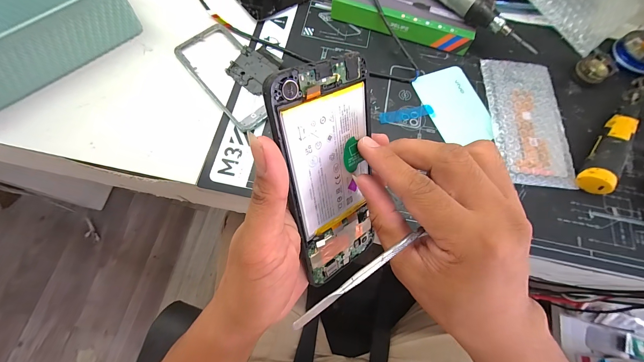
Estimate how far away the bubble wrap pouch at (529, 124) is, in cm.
33.9
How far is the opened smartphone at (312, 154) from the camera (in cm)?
19.0
